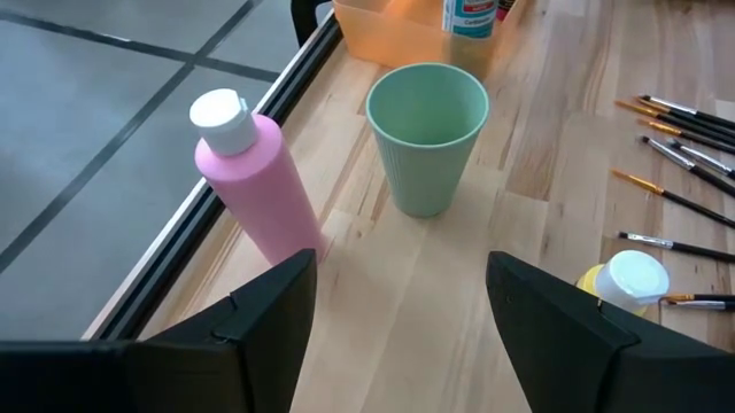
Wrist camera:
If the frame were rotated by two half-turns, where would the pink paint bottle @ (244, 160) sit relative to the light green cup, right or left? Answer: left
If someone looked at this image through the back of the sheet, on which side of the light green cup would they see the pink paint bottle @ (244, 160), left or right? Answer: right
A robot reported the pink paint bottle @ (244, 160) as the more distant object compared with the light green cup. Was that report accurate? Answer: no
